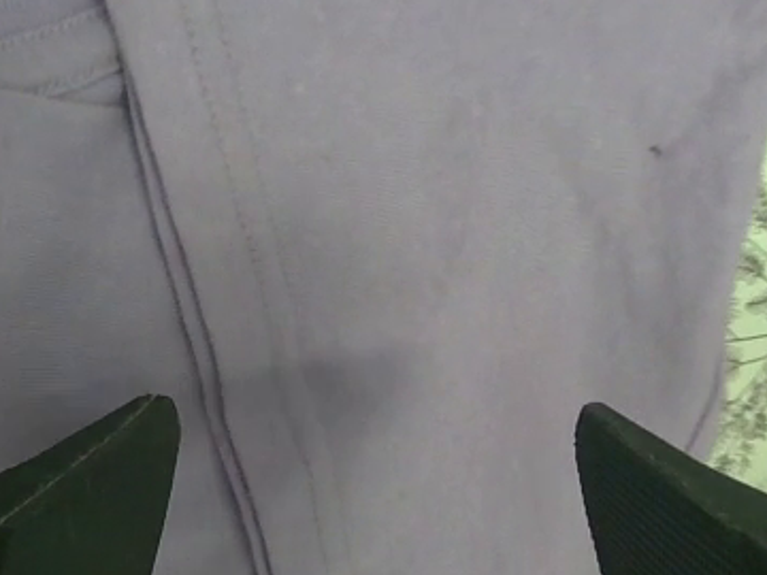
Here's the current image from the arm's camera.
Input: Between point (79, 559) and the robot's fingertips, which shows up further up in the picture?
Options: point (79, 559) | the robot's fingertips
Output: the robot's fingertips
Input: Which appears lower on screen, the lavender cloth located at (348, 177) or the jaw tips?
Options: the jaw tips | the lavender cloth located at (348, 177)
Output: the jaw tips
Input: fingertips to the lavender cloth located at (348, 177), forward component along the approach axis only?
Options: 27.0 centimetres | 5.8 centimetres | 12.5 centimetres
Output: 5.8 centimetres
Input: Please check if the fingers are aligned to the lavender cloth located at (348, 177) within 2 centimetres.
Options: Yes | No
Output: Yes
